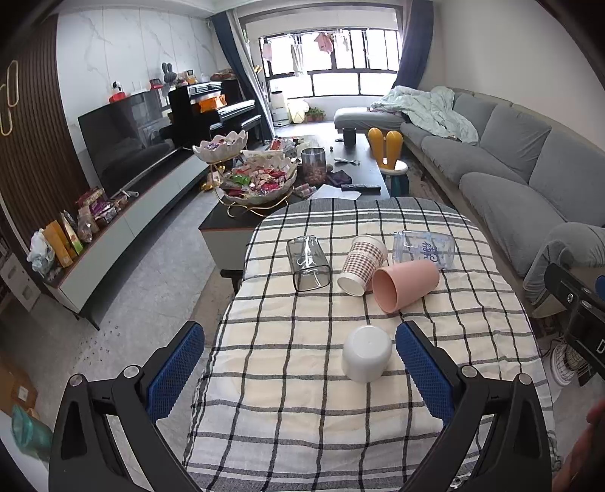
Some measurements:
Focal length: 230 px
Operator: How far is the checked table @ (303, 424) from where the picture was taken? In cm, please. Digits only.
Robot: 24.5
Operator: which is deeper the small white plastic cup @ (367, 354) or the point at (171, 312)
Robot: point at (171, 312)
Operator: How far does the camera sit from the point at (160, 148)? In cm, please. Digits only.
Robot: 175.7
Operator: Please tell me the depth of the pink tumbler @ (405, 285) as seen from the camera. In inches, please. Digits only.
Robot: 12.7
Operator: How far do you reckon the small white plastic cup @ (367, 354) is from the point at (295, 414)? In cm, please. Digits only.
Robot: 12.6
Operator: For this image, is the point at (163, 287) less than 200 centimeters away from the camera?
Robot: yes
